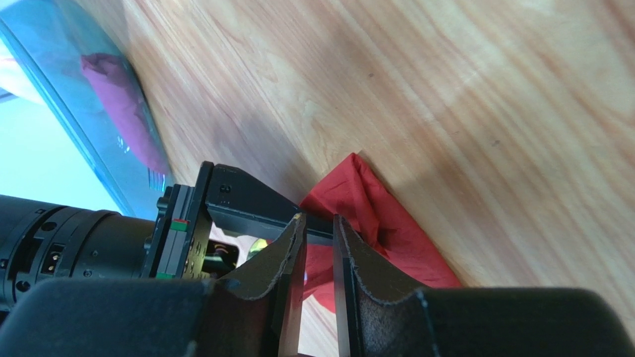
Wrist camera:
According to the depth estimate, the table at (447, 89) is 4 inches from the camera.
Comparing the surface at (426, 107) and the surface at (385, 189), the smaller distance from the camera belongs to the surface at (426, 107).
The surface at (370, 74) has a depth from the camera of 4 inches.
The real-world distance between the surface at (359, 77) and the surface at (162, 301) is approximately 4 inches.
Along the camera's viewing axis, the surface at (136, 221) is 7 inches out.
